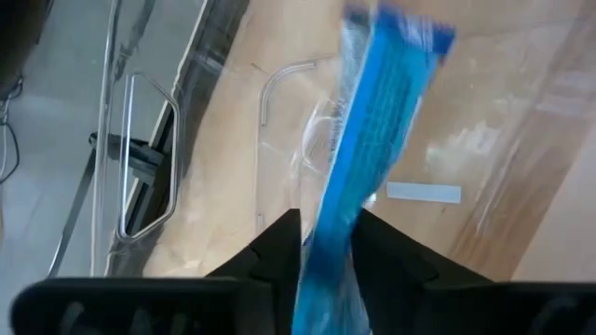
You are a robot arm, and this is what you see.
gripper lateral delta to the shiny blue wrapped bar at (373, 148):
right 14 millimeters
